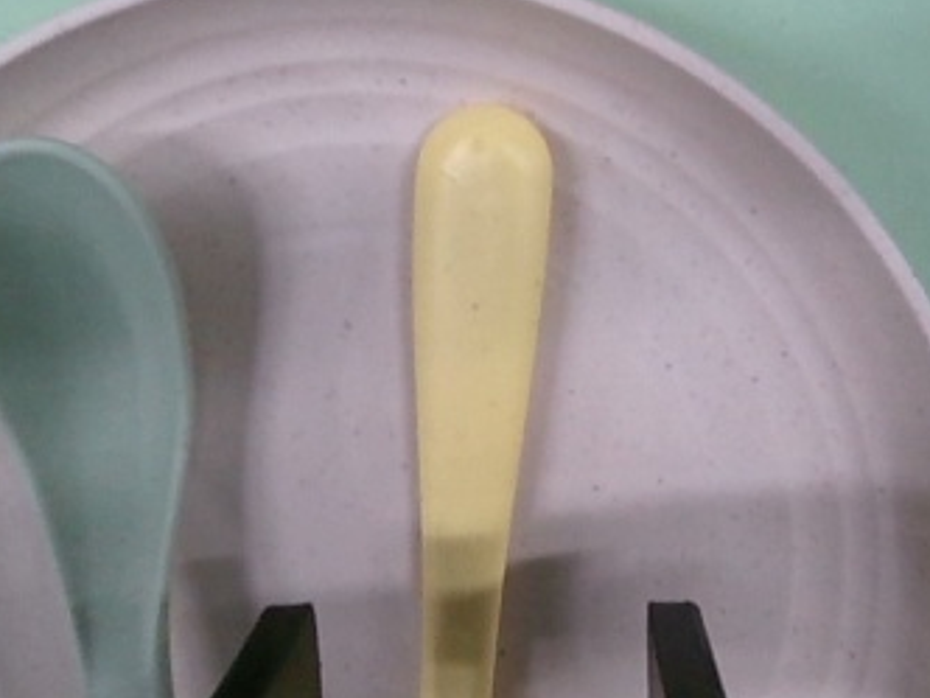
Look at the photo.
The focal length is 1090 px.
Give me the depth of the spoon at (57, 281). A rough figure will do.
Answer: 17 cm
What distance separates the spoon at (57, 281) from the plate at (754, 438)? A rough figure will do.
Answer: 12 cm
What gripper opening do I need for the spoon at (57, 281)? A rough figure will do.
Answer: 3 cm
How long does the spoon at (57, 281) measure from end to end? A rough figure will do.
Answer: 8 cm
